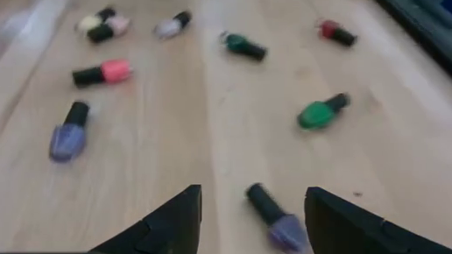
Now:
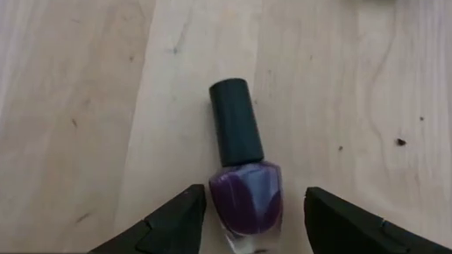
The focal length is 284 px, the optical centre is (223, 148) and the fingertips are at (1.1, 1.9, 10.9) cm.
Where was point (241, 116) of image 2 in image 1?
[269, 199]
